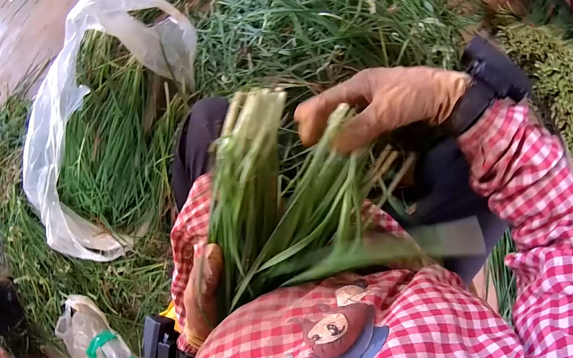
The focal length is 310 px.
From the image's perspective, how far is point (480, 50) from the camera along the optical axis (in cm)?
21.6

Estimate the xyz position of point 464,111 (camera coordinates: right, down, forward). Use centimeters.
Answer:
(14.6, -6.0, 22.1)

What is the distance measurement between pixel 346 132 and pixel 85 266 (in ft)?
2.84

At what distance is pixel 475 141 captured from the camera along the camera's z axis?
0.766 ft

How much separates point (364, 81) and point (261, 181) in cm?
12.7

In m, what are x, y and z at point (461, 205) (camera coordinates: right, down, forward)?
(0.256, 0.034, 0.400)

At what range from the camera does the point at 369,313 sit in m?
0.21

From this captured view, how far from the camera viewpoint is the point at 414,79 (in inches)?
9.22

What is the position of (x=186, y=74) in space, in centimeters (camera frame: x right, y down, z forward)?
(-22.7, -23.8, 64.0)

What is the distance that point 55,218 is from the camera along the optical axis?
0.53 metres

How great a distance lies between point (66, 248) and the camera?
22.28 inches

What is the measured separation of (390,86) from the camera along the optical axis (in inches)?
9.61

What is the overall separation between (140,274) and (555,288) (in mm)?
888

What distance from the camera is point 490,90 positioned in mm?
213

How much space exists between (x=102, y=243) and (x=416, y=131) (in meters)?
0.79

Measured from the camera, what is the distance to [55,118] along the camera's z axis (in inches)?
18.59
